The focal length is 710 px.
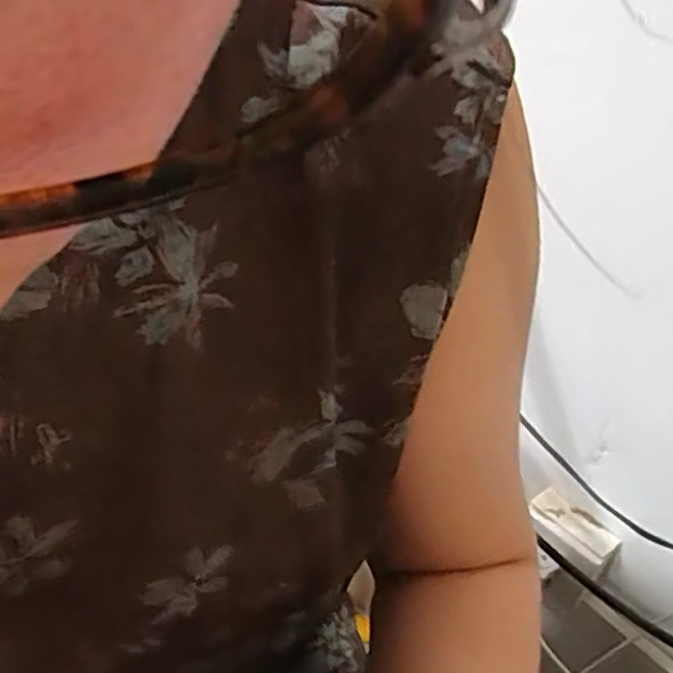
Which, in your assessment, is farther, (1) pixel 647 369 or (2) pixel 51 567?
(1) pixel 647 369

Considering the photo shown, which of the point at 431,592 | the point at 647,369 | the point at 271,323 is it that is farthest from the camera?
the point at 647,369

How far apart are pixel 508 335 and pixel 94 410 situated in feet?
0.583

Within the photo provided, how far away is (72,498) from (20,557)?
0.090ft

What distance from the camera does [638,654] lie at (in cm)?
66.6

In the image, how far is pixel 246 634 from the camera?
0.872 feet

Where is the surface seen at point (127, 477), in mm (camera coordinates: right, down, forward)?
(-64, 44, 213)

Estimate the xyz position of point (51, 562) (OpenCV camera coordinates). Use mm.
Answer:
(-91, 73, 218)

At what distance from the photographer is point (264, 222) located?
0.672 ft

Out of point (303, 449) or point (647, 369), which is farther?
point (647, 369)

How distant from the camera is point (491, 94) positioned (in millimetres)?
226

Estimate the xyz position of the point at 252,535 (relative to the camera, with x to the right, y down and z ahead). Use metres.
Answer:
(-0.030, 0.072, 0.247)

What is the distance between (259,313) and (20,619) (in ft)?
0.422

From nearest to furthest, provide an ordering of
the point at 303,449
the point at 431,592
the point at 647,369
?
1. the point at 303,449
2. the point at 431,592
3. the point at 647,369

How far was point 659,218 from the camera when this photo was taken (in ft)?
1.756

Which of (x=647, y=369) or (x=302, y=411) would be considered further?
(x=647, y=369)

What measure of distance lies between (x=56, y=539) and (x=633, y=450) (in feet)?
1.702

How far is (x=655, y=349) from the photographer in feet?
1.844

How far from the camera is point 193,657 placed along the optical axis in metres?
0.256

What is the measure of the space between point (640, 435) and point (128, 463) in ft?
1.640

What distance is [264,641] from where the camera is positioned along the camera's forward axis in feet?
0.906

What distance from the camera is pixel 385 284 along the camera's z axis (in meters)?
0.225

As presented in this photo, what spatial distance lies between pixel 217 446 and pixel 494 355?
0.463 ft
